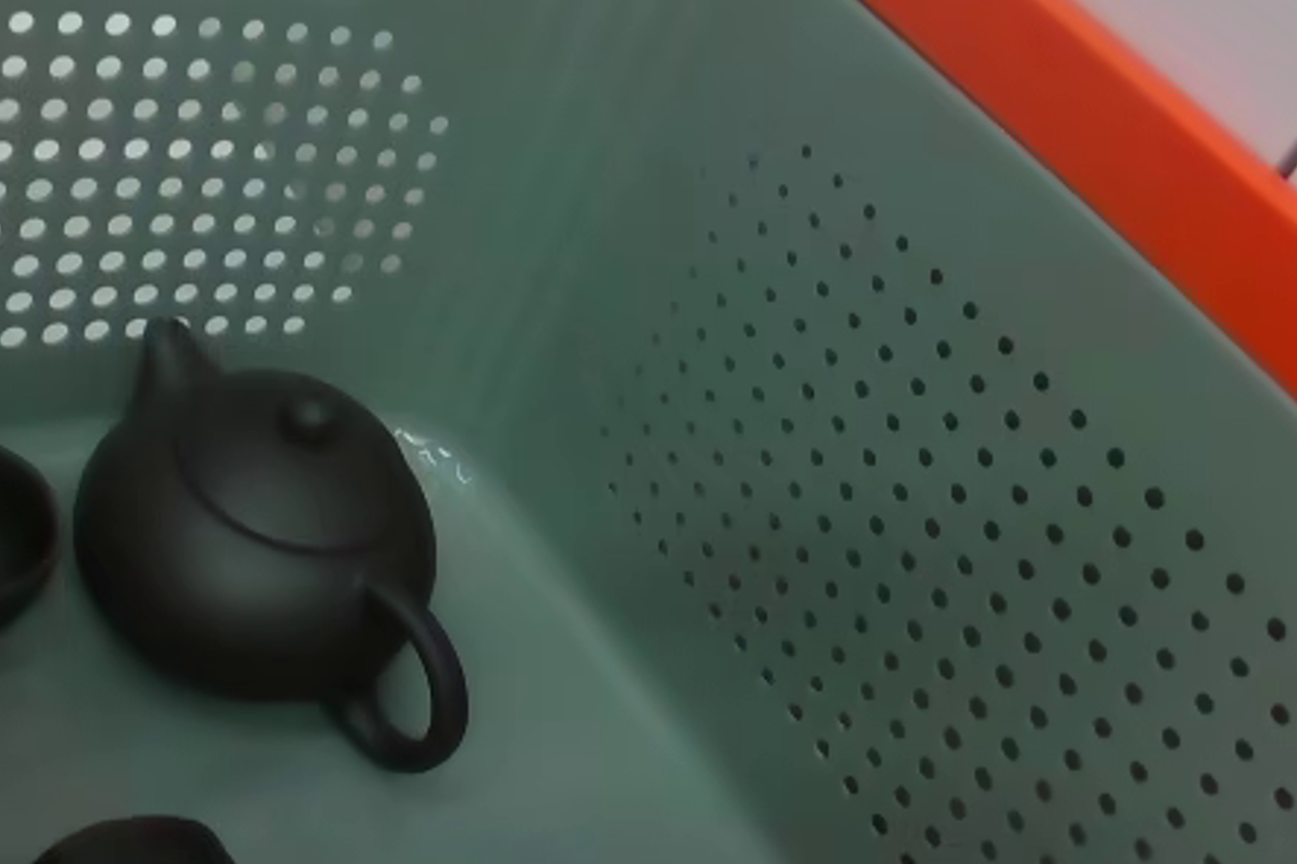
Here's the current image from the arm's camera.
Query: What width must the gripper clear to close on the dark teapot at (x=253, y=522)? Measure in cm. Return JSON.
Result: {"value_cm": 8.0}
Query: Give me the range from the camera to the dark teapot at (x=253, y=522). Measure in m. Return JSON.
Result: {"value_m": 0.367}
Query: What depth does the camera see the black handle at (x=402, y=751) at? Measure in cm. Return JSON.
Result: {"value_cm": 38.0}
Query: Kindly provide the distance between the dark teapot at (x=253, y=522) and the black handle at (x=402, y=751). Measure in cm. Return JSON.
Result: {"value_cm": 6.0}
